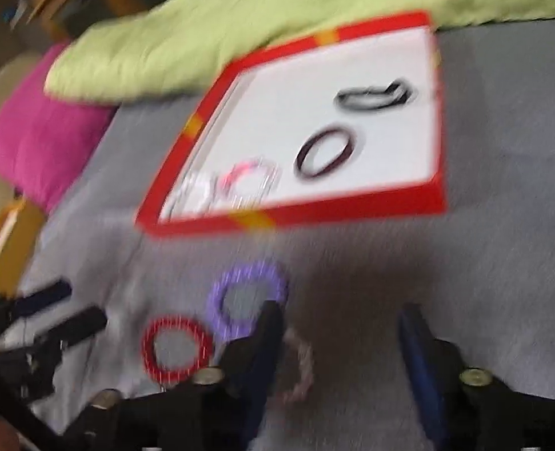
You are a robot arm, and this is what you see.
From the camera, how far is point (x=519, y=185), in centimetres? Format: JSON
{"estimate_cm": 18}

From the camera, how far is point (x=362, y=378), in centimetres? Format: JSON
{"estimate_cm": 16}

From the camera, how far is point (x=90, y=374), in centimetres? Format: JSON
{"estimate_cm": 26}

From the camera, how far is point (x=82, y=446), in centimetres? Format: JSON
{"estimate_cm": 6}

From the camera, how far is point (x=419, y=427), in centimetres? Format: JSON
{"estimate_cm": 13}

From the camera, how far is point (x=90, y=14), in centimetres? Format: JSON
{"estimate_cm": 88}

